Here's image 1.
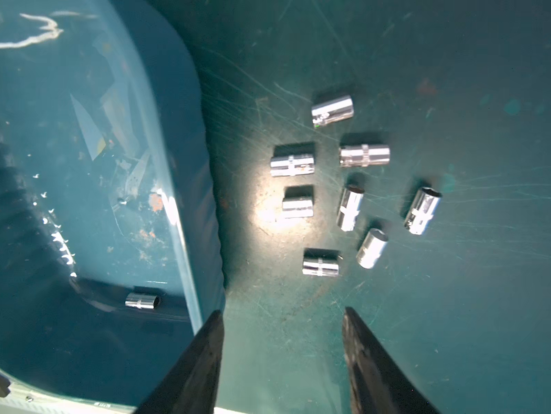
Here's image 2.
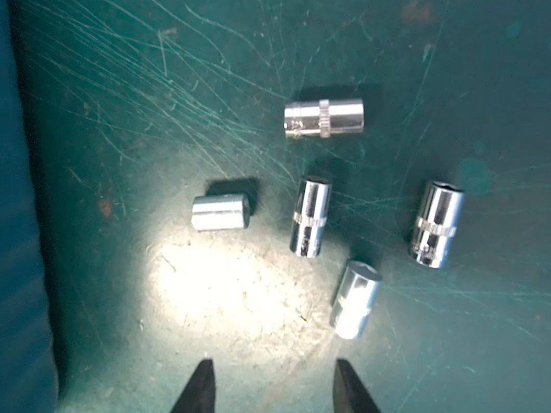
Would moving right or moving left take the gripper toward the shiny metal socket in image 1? Right.
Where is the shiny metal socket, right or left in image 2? Right.
